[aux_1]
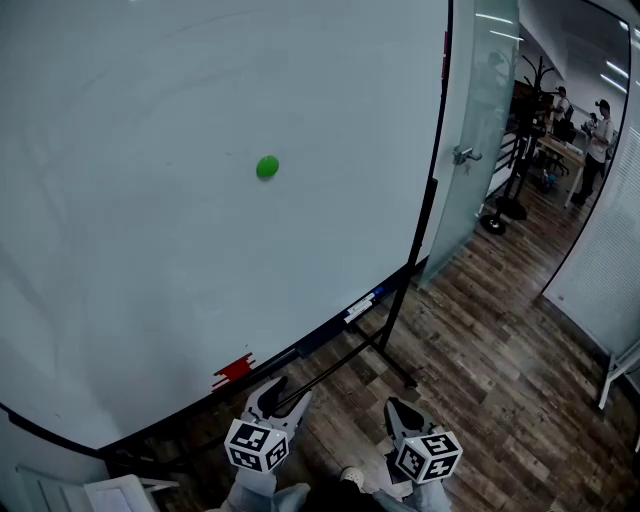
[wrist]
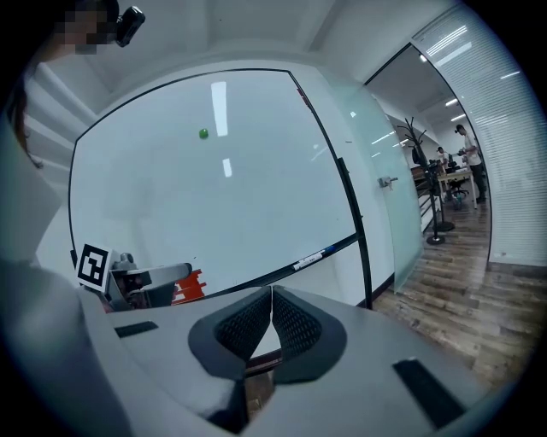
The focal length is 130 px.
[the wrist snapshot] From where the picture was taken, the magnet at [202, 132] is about 34.8 centimeters away.
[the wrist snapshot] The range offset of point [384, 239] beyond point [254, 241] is 55.0 centimeters.
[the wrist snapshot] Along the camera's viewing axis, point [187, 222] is 33.5 centimeters out.
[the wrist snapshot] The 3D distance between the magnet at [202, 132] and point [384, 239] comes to 141.6 centimeters.
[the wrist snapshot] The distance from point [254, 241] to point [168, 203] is 28.5 centimeters.
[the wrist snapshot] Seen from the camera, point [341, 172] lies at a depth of 47.1 centimeters.
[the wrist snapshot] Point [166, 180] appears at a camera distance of 32.0 centimeters.
